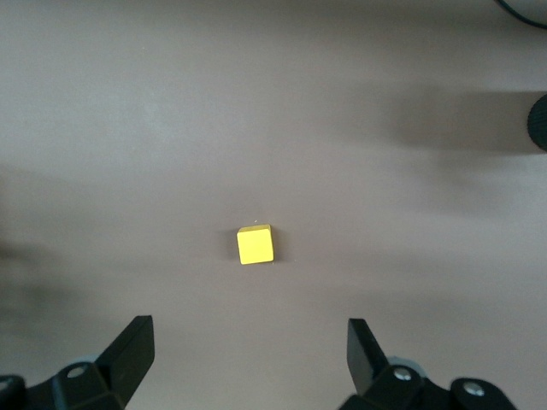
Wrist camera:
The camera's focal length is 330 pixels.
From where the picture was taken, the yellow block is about 19.6 inches away.
